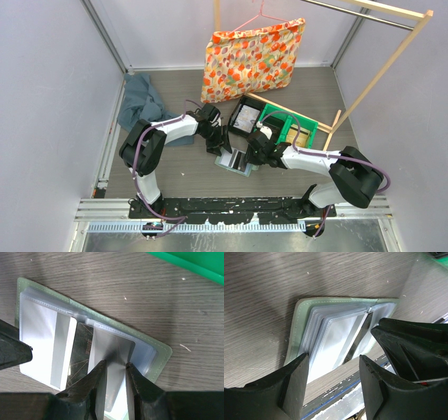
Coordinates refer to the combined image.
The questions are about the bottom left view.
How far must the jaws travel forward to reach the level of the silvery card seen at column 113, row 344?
0.013 metres
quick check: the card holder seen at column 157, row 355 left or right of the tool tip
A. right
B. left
A.
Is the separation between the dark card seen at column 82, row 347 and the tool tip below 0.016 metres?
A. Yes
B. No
B.
